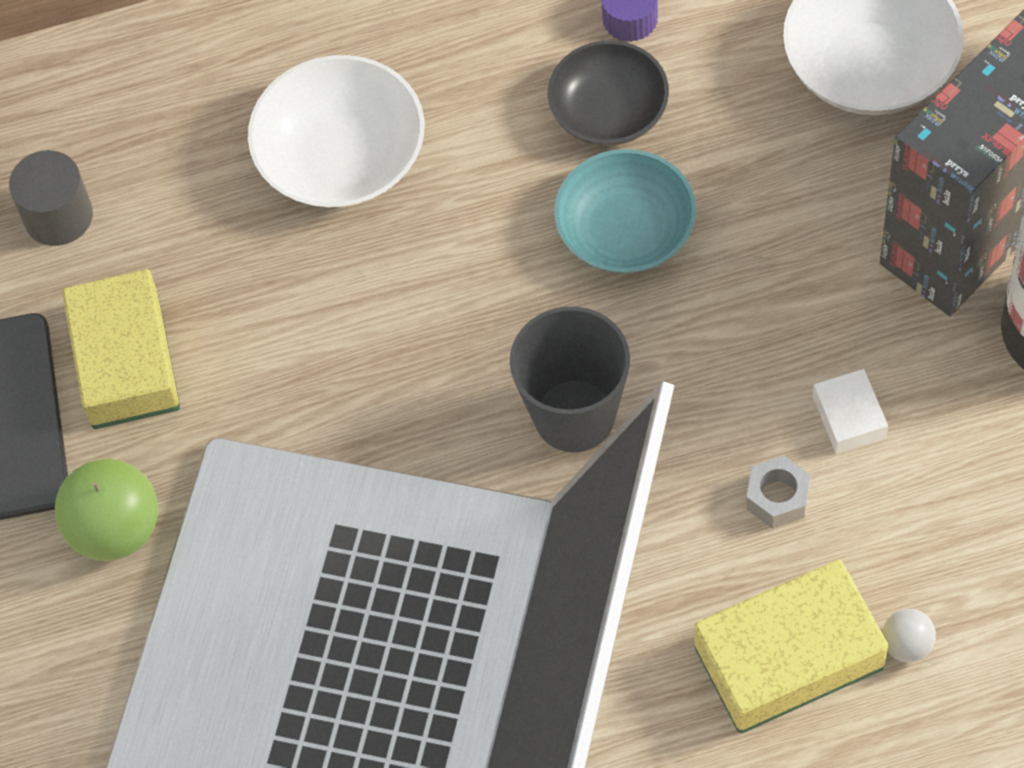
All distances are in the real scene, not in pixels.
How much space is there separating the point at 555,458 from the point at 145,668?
30.3 centimetres

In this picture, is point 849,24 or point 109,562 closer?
point 109,562

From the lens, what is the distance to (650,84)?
2002 mm

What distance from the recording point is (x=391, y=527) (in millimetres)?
1858

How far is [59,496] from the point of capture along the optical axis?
1.84 meters

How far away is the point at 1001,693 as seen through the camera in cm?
179.5

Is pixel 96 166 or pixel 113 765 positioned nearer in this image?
pixel 113 765

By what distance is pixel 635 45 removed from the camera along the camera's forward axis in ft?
6.57

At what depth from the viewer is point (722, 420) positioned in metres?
1.89

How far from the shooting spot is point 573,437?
6.091ft

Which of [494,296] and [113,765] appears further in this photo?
[494,296]

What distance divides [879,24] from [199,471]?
0.58m

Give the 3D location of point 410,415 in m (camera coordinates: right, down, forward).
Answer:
(-0.068, 0.021, 1.907)

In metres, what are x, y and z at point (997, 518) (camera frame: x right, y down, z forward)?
(0.316, 0.088, 1.849)

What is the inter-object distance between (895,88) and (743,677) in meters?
0.47

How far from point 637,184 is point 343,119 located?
0.22m

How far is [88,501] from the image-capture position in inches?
71.84
